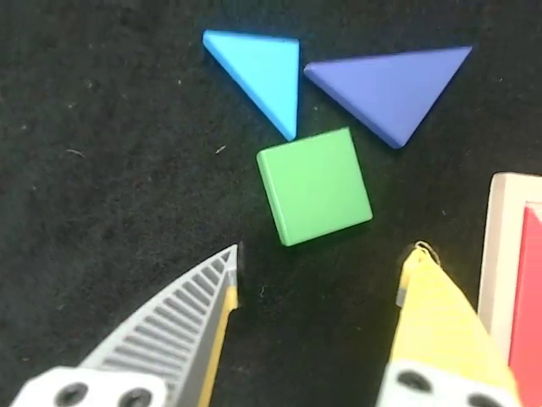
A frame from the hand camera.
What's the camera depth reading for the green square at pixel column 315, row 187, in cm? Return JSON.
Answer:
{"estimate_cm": 13.9}
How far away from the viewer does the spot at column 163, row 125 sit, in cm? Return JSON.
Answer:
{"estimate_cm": 13.8}
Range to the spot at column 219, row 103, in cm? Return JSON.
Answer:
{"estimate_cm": 14.1}
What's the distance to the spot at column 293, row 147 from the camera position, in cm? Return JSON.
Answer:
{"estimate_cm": 13.8}
